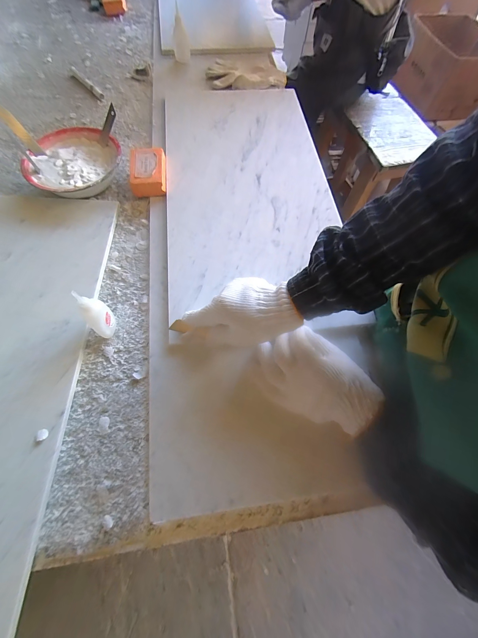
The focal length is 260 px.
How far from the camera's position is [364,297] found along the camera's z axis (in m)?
0.255

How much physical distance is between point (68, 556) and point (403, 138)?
1.244m

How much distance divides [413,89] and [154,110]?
4.215 ft

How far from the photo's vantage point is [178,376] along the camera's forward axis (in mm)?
355

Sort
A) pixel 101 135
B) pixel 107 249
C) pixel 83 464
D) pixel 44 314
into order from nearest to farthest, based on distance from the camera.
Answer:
pixel 83 464 < pixel 44 314 < pixel 107 249 < pixel 101 135

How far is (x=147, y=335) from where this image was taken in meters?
0.380

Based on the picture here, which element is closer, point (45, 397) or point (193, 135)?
point (45, 397)

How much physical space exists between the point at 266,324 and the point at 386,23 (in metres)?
1.036

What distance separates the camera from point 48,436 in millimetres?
314

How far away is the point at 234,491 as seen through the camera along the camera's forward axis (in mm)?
303

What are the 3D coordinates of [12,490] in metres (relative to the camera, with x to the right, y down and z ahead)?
(-0.254, 0.193, 0.289)

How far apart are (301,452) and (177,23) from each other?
90.9cm

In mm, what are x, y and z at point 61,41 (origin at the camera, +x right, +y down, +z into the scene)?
(-474, -739, 687)

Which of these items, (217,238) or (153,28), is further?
(153,28)

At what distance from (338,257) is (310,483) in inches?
10.51

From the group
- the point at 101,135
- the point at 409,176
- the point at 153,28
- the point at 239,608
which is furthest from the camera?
the point at 239,608

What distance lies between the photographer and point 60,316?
37.3 cm

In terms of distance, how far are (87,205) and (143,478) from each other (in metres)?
0.445

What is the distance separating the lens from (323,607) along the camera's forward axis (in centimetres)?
85.0

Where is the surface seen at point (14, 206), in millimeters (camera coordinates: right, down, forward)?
(-381, -191, 436)

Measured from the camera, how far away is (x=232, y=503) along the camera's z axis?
0.298m

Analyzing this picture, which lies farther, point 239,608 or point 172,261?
point 239,608

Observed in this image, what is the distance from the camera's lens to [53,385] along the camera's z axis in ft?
1.112
